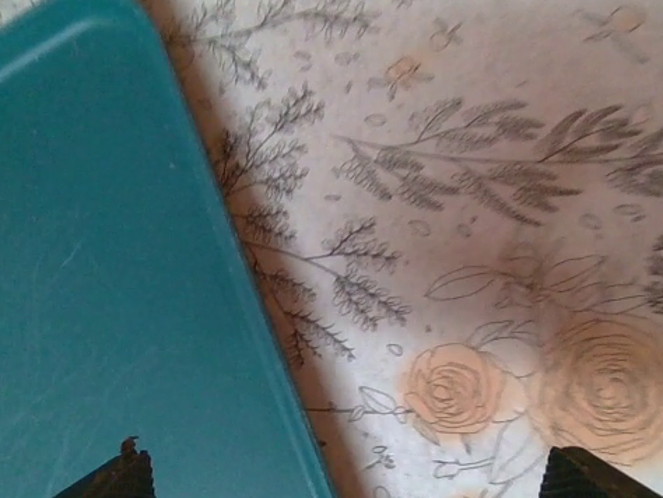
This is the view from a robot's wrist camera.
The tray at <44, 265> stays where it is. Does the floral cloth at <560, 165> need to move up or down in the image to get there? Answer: down
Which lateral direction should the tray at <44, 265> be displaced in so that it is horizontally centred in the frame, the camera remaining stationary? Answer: right
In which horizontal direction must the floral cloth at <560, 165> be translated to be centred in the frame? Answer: left
